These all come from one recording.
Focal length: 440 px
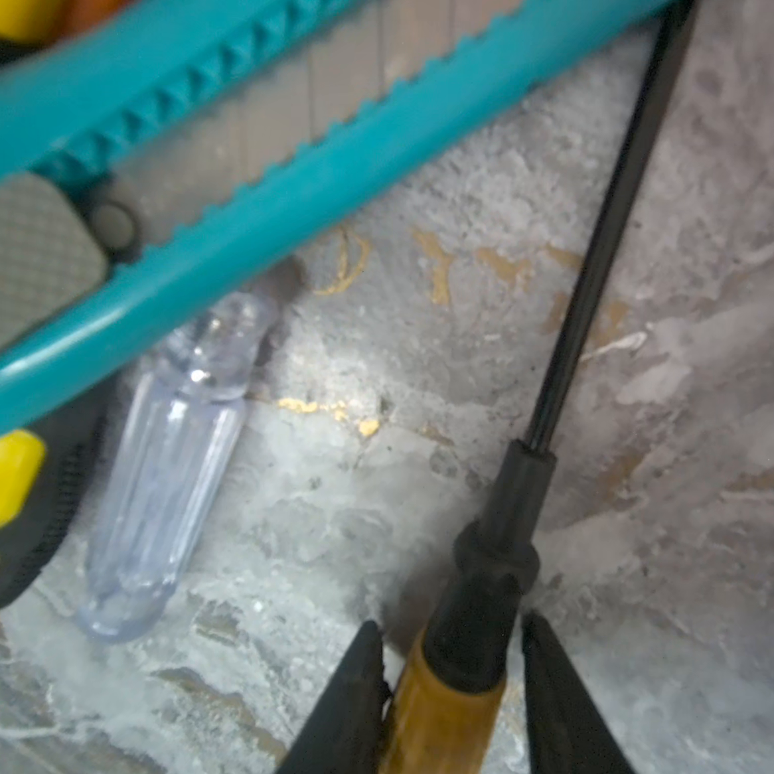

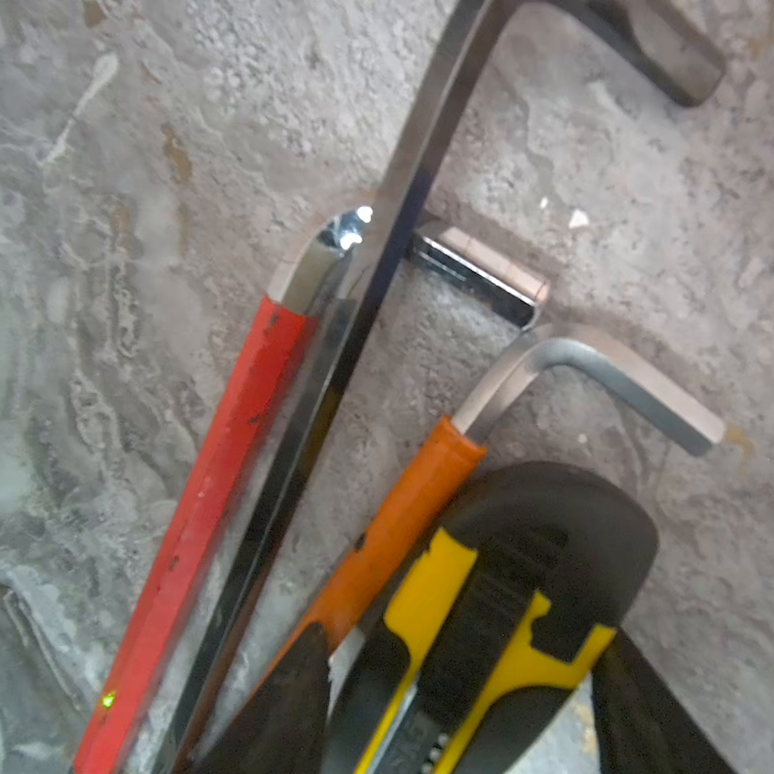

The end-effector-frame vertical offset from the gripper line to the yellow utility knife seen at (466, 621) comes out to 1.4 centimeters up.
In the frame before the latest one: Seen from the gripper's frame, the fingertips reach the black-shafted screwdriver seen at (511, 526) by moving 1.2 centimeters right, 2.9 centimeters up and 0.2 centimeters forward.
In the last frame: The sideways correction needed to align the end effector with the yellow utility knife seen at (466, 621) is 0.4 centimeters right.
